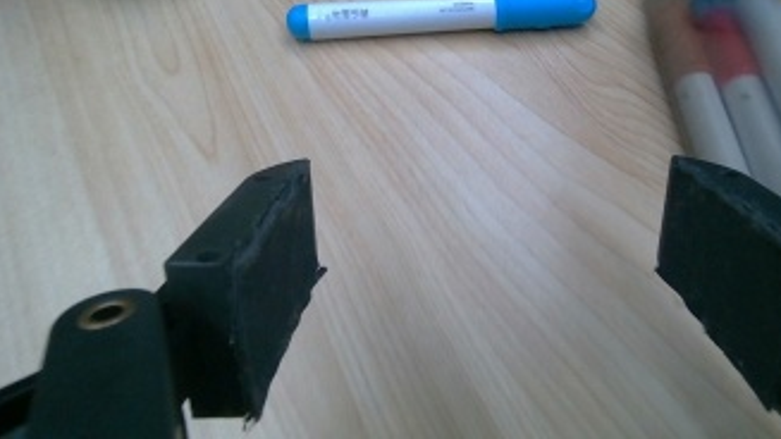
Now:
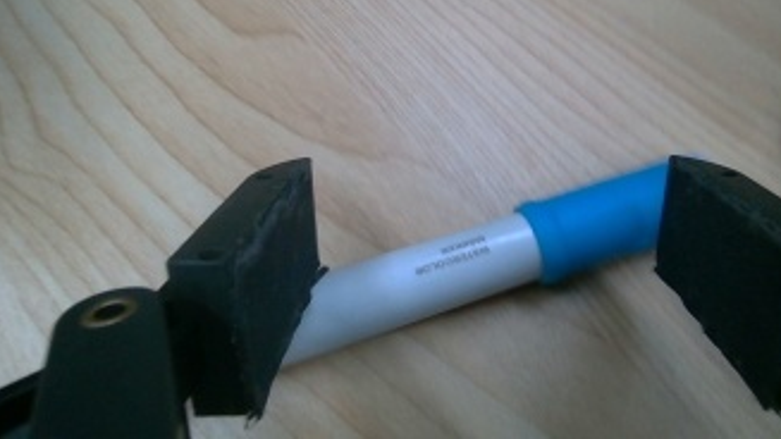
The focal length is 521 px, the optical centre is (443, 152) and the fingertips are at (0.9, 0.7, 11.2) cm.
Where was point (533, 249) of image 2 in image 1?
[493, 11]
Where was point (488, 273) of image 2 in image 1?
[470, 19]
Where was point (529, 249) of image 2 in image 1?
[491, 10]
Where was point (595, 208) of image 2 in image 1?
[527, 0]
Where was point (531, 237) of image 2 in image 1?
[493, 5]
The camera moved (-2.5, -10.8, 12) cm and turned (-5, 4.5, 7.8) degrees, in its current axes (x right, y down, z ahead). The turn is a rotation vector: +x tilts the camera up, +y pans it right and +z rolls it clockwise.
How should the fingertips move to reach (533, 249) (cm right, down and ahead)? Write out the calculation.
In image 1: (493, 11)
Lens distortion: small
Corrected for the turn = (493, 11) rotated by (5, -4.5, -7.8) degrees = (430, -41)
Parallax in y = -41 - 249 = -290 px
Pixels from centre = -41 - 152 = -193 px
Depth = (focal length * move down - pixels from centre * move ahead) / parallax = (521 * (-10.8) - (-193) * 12) / (-290) = (-5626.8 - (-2316)) / (-290) = -3310.8 / (-290) = 11.4 cm
Right of the camera = (x - centre x) * depth / focal length = (533 - 443) * 11.4 / 521 = 2.0 cm
Down from the camera = (y - centre y) * depth / focal length = (249 - 152) * 11.4 / 521 = 2.1 cm
From the fingertips = (right, down, depth) - fingertips = (2.0, 2.1, 11.4) - (0.9, 0.7, 11.2) = (1.1, 1.4, 0.2) cm
If I closed now, would that point be between the fingertips? maybe
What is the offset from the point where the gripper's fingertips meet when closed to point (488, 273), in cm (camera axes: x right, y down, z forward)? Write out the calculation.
In image 1: (470, 19)
Lens distortion: small
Corrected for the turn = (470, 19) rotated by (5, -4.5, -7.8) degrees = (407, -30)
Parallax in y = -30 - 273 = -303 px
Pixels from centre = -30 - 152 = -182 px
Depth = (focal length * move down - pixels from centre * move ahead) / parallax = (521 * (-10.8) - (-182) * 12) / (-303) = (-5626.8 - (-2184)) / (-303) = -3442.8 / (-303) = 11.4 cm
Right of the camera = (x - centre x) * depth / focal length = (488 - 443) * 11.4 / 521 = 1.0 cm
Down from the camera = (y - centre y) * depth / focal length = (273 - 152) * 11.4 / 521 = 2.6 cm
From the fingertips = (right, down, depth) - fingertips = (1.0, 2.6, 11.4) - (0.9, 0.7, 11.2) = (0.1, 1.9, 0.2) cm
If I closed now, would that point be between the fingertips? no
